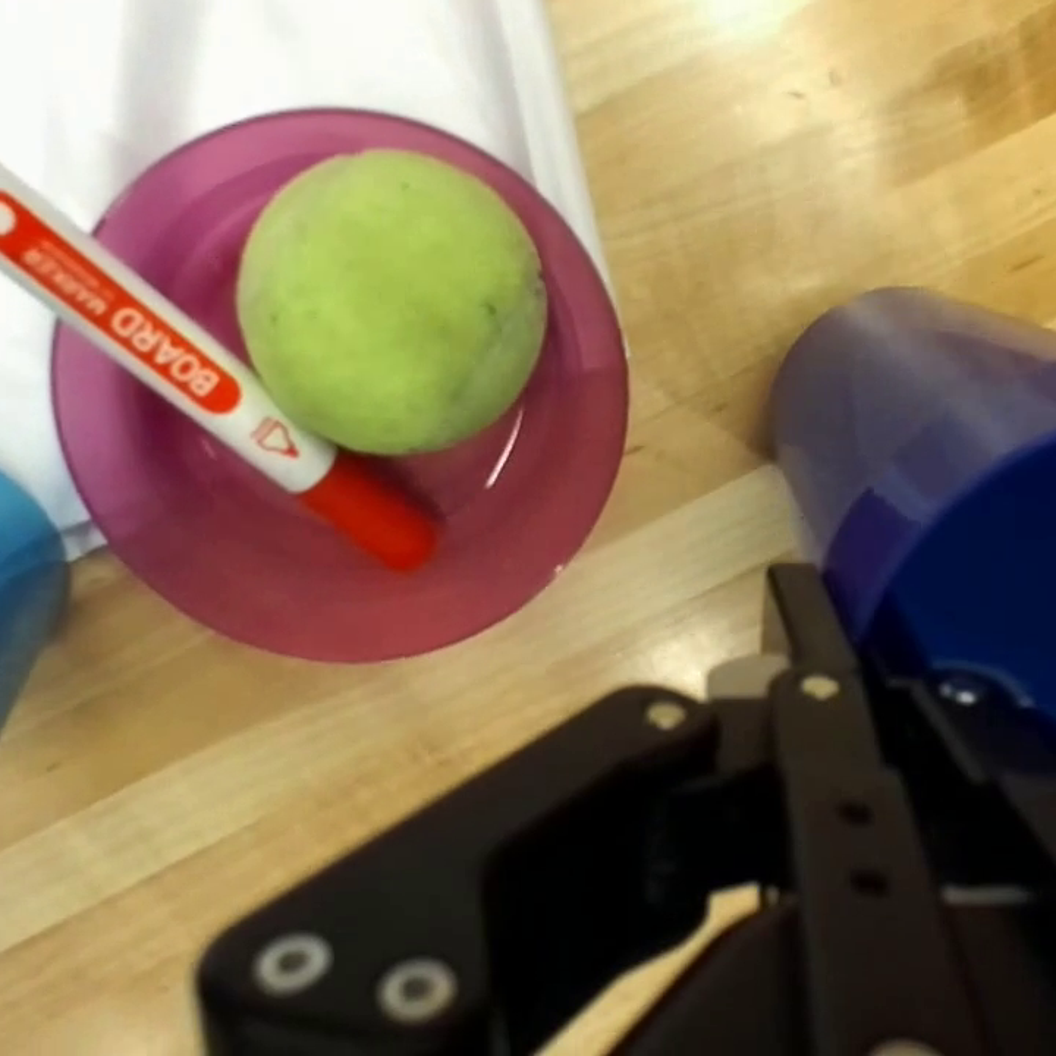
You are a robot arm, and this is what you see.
The real-world width of the green ball is close to 6 cm.
Seen from the camera, of the green ball and the translucent magenta round bowl the further one is the translucent magenta round bowl.
